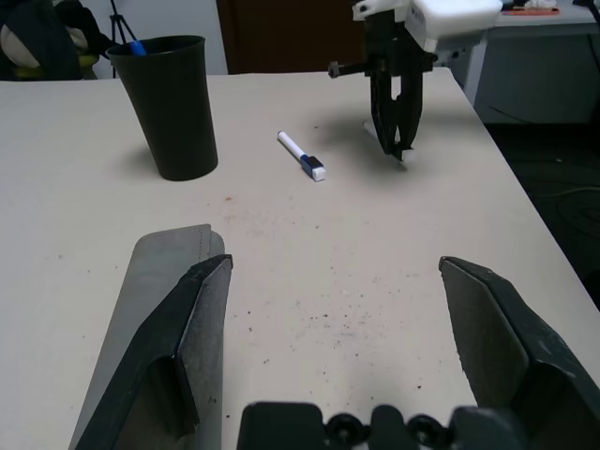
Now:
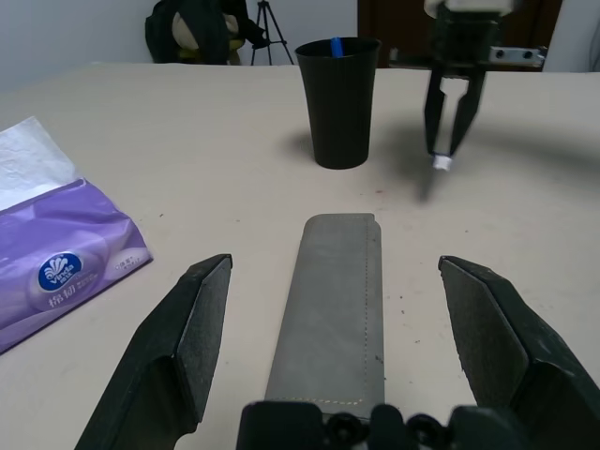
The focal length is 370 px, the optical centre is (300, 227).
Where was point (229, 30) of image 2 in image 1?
[76, 45]
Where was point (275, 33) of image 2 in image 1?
hidden
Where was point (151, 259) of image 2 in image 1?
out of view
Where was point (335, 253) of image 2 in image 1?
[163, 276]
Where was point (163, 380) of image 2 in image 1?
on the gripper
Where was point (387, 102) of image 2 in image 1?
[241, 107]
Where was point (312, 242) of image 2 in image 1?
[138, 267]
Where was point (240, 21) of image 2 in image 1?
[88, 35]
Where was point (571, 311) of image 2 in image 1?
[418, 293]
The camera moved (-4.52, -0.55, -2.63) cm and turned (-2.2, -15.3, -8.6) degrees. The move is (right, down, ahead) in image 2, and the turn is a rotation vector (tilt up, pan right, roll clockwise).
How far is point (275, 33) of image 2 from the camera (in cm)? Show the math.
Match in image 1: hidden, so can't triangulate
Estimated depth ≈ 231.8 cm
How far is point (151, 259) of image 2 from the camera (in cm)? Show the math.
Match in image 1: out of view, so can't triangulate
Estimated depth ≈ 30.4 cm
